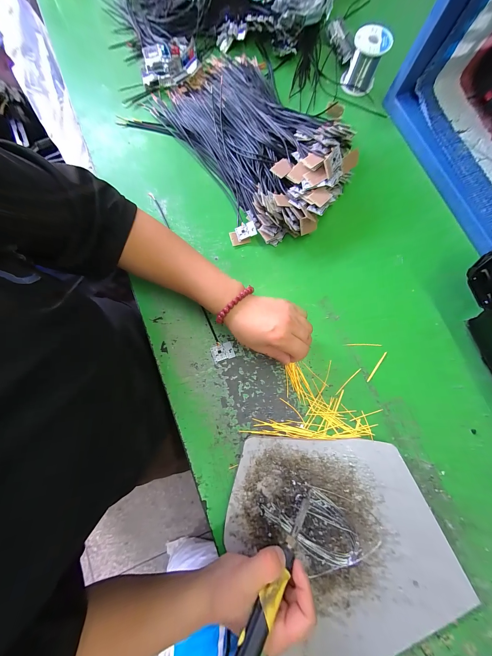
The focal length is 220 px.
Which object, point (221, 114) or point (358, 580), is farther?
point (221, 114)

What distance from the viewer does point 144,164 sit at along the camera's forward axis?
1.279 feet

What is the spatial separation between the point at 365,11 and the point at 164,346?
82.0cm

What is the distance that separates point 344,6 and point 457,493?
896 millimetres

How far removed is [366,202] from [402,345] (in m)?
0.247

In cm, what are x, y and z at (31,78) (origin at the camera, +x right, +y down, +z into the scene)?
(-43.9, -50.8, 44.2)

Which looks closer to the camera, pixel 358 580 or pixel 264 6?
pixel 358 580

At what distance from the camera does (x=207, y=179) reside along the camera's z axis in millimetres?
393

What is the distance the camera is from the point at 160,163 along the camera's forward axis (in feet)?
1.315

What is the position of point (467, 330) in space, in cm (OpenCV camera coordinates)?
(34.7, 0.5, 35.1)

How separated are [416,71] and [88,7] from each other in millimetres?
713

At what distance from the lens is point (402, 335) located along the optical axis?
13.61 inches

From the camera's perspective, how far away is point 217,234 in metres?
0.366

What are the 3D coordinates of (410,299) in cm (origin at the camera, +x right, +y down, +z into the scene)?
(26.2, -4.5, 35.7)

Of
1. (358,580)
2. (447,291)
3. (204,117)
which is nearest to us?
(358,580)

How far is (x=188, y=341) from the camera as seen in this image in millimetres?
333

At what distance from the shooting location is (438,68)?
0.379 m

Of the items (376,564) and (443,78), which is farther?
(443,78)

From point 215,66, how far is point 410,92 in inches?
14.53

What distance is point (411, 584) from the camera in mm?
273

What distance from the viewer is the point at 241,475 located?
290 mm

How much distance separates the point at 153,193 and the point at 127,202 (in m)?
0.136

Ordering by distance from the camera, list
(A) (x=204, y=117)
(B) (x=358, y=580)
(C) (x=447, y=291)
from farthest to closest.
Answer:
(A) (x=204, y=117) → (C) (x=447, y=291) → (B) (x=358, y=580)
